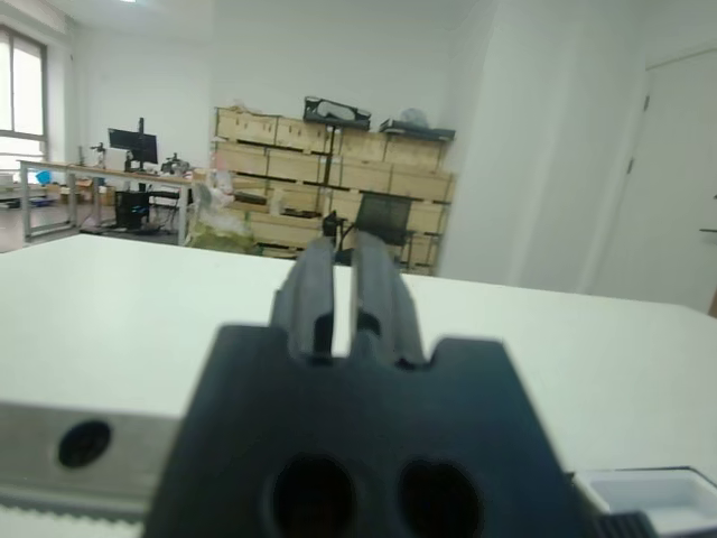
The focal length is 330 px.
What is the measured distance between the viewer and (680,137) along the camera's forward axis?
207.5 centimetres

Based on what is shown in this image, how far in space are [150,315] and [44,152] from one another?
16.835 feet

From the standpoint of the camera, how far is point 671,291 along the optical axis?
204.2cm

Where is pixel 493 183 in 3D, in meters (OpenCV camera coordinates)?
(1.252, -0.720, 2.723)

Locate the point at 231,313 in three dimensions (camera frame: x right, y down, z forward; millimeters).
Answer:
(-135, 52, 405)

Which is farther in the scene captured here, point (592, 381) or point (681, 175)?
point (681, 175)

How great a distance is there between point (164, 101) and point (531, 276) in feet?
13.57

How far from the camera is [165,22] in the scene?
3.45m

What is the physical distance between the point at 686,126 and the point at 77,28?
5.65 metres

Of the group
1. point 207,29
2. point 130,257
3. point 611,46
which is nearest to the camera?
point 130,257

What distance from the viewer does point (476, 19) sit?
274.2 centimetres

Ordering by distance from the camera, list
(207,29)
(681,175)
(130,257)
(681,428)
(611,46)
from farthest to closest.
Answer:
(207,29) → (611,46) → (681,175) → (130,257) → (681,428)

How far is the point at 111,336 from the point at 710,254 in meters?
2.81

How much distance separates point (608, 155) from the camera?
2.56 m

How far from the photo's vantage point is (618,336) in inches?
20.31

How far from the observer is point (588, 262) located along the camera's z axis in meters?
2.73

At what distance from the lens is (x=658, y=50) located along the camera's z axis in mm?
2282

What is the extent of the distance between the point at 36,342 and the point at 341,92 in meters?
3.55

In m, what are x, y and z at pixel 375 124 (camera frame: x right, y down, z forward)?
(0.348, -1.483, 3.363)

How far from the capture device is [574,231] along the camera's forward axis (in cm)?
269.3

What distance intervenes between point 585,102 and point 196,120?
3.68 m

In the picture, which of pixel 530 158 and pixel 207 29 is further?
pixel 207 29

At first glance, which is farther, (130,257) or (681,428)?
(130,257)
